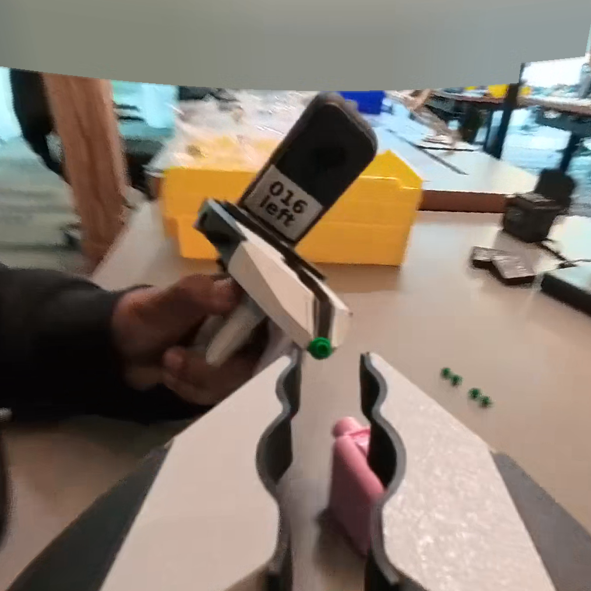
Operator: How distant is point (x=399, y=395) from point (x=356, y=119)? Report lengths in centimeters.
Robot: ~20.9 cm
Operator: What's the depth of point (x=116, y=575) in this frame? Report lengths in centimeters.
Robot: ~6.4 cm
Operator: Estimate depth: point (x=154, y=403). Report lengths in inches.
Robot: ~11.9 in
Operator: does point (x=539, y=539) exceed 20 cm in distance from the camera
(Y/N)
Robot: N
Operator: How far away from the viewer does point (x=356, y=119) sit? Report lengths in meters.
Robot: ~0.282 m
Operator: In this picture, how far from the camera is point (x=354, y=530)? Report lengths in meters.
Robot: ~0.218 m
